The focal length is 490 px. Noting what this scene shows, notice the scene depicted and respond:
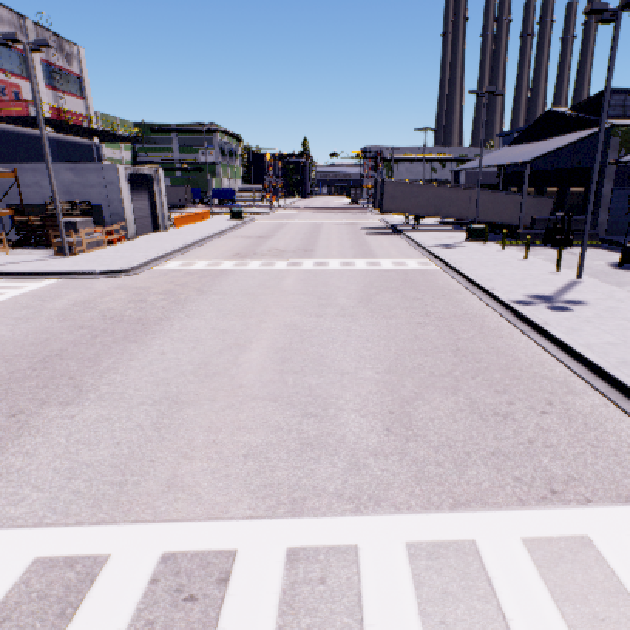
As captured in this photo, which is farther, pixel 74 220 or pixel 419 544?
pixel 74 220

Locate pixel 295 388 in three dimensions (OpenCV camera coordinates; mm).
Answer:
(-359, 1556, 10295)

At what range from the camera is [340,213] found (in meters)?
75.1

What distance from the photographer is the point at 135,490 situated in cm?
695

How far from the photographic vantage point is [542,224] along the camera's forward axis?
34848 millimetres

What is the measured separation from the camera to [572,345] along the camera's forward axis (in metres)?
11.6

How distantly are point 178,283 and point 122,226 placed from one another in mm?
15990

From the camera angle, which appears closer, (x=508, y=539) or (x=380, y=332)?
(x=508, y=539)

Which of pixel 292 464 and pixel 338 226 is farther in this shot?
pixel 338 226

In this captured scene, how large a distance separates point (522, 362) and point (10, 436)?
34.3 feet

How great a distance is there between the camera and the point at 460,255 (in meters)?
27.9

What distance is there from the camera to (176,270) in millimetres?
25283

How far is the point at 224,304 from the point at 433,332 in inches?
302

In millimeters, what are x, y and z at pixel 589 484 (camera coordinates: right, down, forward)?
(3910, 2404, 6441)

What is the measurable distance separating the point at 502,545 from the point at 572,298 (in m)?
13.7

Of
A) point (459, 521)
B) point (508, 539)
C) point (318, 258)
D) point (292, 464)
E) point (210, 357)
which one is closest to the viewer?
point (508, 539)

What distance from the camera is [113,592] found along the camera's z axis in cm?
513

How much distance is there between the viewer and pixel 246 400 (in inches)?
385

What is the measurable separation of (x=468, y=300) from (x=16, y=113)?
3614cm

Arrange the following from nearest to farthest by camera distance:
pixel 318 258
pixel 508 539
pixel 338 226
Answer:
pixel 508 539 → pixel 318 258 → pixel 338 226

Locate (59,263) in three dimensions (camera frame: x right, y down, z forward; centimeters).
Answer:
(-1233, -237, 2625)

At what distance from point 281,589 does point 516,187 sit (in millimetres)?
56260

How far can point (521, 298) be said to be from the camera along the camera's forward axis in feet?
55.4
